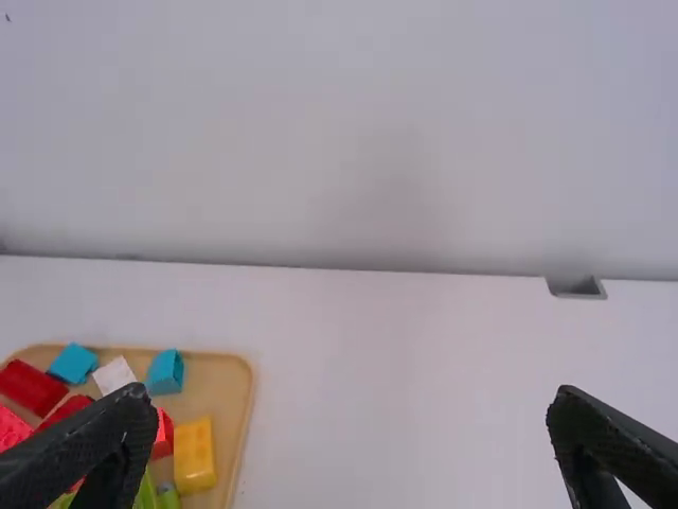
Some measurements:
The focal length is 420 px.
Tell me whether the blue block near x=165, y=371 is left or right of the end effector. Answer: Left, no doubt.
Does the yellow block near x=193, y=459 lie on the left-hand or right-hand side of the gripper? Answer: I'm going with left.
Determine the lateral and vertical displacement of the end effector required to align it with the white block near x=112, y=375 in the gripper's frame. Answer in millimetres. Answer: You'd move 236 mm left and 213 mm down.
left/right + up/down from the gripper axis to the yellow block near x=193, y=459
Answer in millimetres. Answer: You'd move 133 mm left and 235 mm down.
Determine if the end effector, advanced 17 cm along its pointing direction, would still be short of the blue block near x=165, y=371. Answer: yes
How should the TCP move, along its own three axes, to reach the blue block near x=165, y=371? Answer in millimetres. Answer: It's 176 mm left, 199 mm down and 238 mm forward.
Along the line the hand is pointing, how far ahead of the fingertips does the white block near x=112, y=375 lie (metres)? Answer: Around 0.246 m forward.
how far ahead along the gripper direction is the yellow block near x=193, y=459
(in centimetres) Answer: Around 16.9 cm to go.
